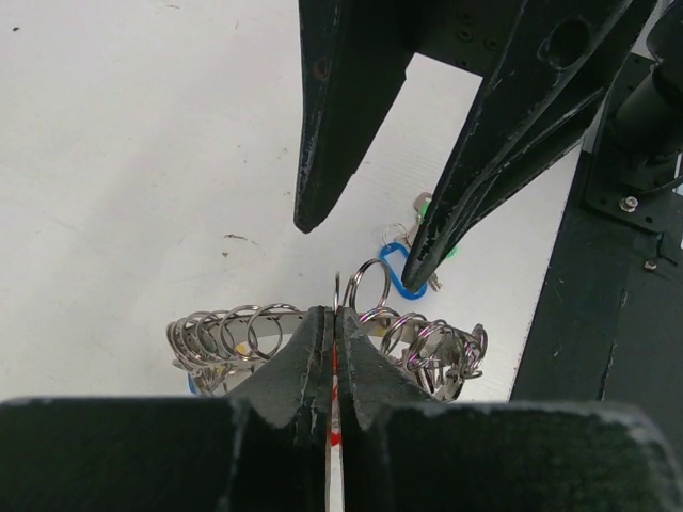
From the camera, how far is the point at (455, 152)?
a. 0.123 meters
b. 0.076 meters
a
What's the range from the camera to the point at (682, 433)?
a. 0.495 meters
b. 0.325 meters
b
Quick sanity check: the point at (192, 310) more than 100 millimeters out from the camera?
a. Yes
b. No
a
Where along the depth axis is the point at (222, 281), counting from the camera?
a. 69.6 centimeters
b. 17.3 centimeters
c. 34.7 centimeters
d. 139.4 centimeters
c
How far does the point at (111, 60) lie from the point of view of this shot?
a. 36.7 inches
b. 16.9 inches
b
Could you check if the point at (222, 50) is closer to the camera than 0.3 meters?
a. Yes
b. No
b
